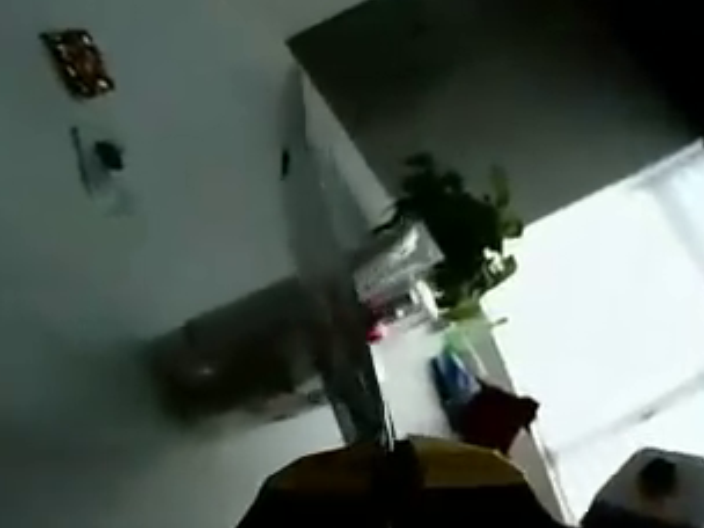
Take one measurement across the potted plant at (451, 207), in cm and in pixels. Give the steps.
True size ≈ 36.0 cm
Endpoints: (417, 155), (499, 281)
Size in pixels = sqrt((499 - 417)^2 + (281 - 155)^2) = 150 px
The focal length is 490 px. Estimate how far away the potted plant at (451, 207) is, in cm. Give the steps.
Depth = focal length * true size / size in pixels = 490 * 36.0 / 150 = 117.6 cm
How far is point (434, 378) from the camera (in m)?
1.126
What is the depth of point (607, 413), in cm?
214.1
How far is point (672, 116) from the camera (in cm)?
266.6
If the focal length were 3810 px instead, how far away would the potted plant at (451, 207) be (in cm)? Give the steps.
Depth = focal length * true size / size in pixels = 3810 * 36.0 / 150 = 914.4 cm
